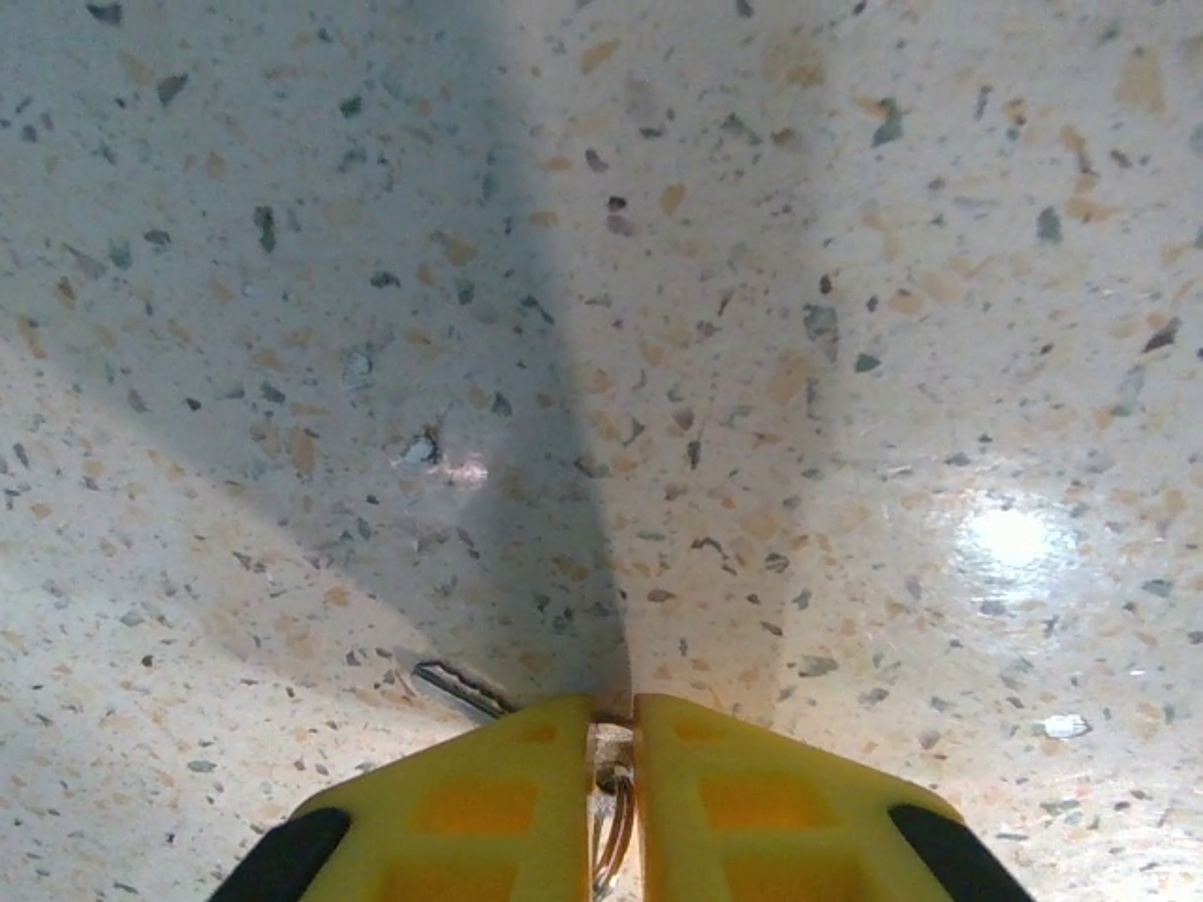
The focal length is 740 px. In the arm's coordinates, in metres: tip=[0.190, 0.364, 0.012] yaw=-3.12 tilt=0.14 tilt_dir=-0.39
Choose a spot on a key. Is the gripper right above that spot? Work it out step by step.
Key: at (461, 686)
Where the gripper would land: (616, 721)
Offset right in the image ≈ -0.020 m
Offset up in the image ≈ 0.003 m
Image right, in the arm's axes = (cos(yaw), sin(yaw)) = (cos(-3.12), sin(-3.12)) = (-1.000, -0.022)
Image up, in the arm's axes = (-sin(yaw), cos(yaw)) = (0.022, -1.000)
Move = offset right × image right + offset up × image up = -0.020 × (-1.000, -0.022) + 0.003 × (0.022, -1.000) = (0.020, -0.003) m
New position = tip + move = (0.190, 0.364) + (0.020, -0.003) = (0.210, 0.361) m
Length of the move = √(0.020² + (-0.003)²) = 0.02022 m
Lined up (within 0.02 m)? 0.02022 ≥ 0.02, so no
